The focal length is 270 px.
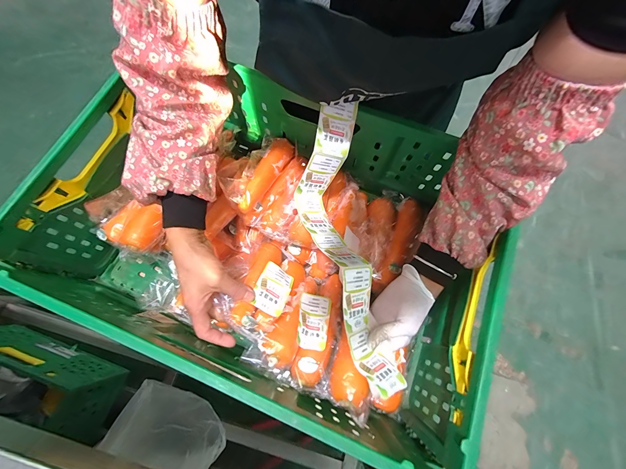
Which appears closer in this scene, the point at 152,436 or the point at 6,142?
the point at 152,436

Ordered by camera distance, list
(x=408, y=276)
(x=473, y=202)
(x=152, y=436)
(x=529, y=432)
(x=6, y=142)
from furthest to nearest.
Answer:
(x=6, y=142), (x=529, y=432), (x=152, y=436), (x=408, y=276), (x=473, y=202)

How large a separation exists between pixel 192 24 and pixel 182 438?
0.717 meters

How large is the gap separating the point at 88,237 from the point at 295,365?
411mm

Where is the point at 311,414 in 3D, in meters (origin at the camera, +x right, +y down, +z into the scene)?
(-0.002, 0.218, 0.323)

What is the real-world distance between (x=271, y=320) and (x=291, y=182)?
230 mm

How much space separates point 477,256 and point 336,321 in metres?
0.204

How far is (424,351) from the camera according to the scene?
441 millimetres

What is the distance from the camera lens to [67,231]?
0.419 metres

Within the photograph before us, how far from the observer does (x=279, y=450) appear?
841 millimetres

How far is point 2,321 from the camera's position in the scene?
0.847 meters

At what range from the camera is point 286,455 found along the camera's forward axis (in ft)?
2.714

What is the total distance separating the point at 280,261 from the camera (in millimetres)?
435

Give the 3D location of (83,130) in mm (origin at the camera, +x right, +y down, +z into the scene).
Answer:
(-317, -144, 369)

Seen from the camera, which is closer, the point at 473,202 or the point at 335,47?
the point at 335,47

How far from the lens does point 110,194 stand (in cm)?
46.2

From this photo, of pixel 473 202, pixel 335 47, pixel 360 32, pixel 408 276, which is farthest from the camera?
pixel 408 276

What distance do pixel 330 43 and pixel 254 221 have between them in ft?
0.961

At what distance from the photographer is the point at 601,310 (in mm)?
1102

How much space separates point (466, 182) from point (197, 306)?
1.185 ft

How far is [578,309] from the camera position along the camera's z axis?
109.8 centimetres

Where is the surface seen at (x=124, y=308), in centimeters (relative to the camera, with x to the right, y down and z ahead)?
(-29.8, 11.7, 42.1)

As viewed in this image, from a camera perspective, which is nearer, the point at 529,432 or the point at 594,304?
the point at 529,432
